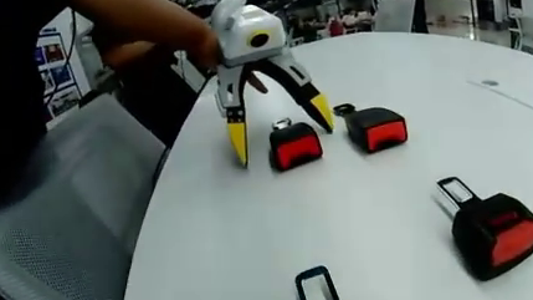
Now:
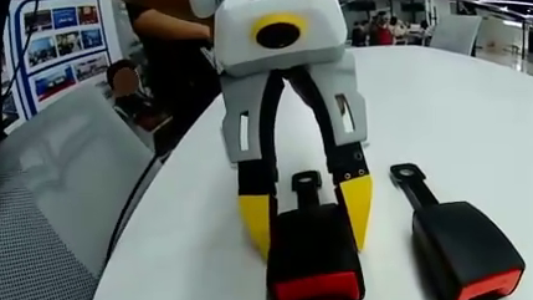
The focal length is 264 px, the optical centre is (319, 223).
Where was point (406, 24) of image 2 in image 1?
[355, 13]
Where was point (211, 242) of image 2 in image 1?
[229, 165]
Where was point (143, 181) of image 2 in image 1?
[161, 162]
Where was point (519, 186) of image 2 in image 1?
[424, 103]
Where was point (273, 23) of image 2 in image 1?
[258, 34]
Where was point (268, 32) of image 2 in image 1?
[255, 39]
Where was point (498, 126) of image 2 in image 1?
[418, 76]
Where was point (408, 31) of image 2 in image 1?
[357, 20]
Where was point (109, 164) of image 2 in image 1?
[132, 150]
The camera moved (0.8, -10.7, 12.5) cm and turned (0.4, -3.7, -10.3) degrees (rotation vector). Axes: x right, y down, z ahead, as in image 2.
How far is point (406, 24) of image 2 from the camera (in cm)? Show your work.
Same point in image 1: (355, 13)
Lens distortion: too large to triangulate
Depth by eye ≈ 457.5 cm
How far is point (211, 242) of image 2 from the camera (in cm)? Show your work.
Same point in image 1: (229, 165)
Lens distortion: too large to triangulate
Depth by eye ≈ 20.7 cm
